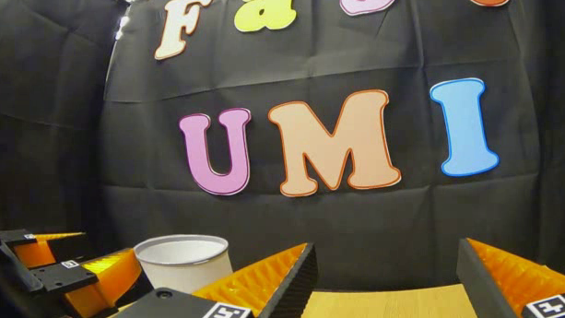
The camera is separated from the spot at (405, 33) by 0.808 m.
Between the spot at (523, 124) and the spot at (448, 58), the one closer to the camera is the spot at (523, 124).
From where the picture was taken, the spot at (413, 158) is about 0.797 m away.
